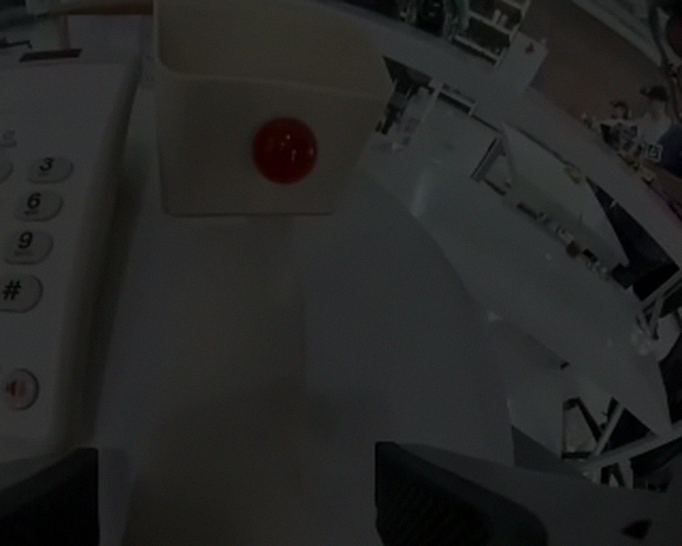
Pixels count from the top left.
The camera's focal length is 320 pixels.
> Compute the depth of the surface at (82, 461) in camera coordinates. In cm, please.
5.2 centimeters.
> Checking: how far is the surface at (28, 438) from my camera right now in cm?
6.0 centimeters.
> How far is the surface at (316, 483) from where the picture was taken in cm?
11.9 centimeters.
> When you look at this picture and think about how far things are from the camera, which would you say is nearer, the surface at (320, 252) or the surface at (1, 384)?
The surface at (1, 384).
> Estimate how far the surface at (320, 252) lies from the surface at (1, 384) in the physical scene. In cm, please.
17.3 centimeters.
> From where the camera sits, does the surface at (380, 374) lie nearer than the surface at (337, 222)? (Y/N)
Y.
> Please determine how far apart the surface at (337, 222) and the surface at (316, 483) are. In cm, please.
15.8 centimeters.
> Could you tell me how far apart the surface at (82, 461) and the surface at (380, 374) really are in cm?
13.8 centimeters.
